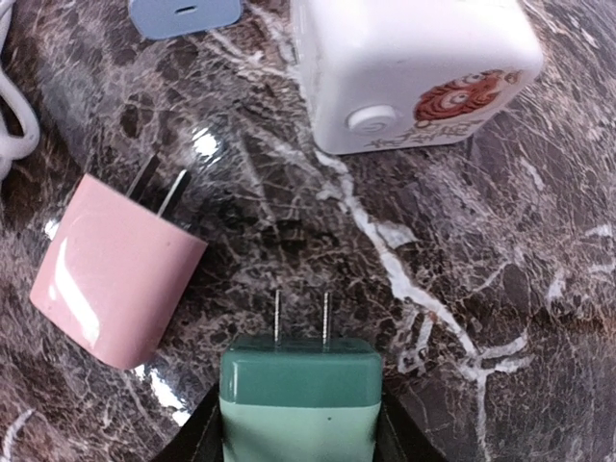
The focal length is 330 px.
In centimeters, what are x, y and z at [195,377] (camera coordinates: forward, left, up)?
(9.7, 3.4, -4.8)

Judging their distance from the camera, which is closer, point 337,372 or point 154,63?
point 337,372

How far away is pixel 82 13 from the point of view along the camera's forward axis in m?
0.119

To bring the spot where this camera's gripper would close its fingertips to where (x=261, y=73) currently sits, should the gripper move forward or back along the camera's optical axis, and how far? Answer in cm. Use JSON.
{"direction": "forward", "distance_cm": 1.9}

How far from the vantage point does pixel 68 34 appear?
0.383 ft

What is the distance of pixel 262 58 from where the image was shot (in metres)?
0.114

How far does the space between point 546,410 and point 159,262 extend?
15.4 centimetres

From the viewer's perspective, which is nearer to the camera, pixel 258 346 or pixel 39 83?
pixel 258 346

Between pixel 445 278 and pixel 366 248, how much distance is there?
30 mm

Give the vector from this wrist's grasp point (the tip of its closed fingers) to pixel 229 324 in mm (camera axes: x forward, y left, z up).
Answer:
(7, 22, 23)

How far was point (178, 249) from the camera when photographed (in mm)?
80

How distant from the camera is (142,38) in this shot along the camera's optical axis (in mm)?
115

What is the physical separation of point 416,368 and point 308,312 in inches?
1.64

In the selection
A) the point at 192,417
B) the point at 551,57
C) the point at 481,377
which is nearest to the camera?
the point at 192,417

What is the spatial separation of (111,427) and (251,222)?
93 mm

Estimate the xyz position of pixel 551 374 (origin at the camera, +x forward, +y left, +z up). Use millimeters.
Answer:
(99, -103, -58)

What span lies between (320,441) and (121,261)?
0.068 metres

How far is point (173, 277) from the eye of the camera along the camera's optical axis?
0.081 meters

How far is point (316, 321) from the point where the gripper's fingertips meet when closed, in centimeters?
2.5

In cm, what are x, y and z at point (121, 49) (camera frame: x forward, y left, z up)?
(11.5, 7.7, 7.9)

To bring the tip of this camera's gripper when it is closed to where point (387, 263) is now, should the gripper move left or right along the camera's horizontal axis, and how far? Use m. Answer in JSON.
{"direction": "right", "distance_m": 0.028}

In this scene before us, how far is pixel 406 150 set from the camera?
0.110 meters

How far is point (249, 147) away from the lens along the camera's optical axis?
0.356ft

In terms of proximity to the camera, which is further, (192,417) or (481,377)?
(481,377)

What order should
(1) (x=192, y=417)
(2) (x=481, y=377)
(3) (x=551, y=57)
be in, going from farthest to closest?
1. (3) (x=551, y=57)
2. (2) (x=481, y=377)
3. (1) (x=192, y=417)

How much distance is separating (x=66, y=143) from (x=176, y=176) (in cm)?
5.5

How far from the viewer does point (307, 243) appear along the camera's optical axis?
4.11 inches
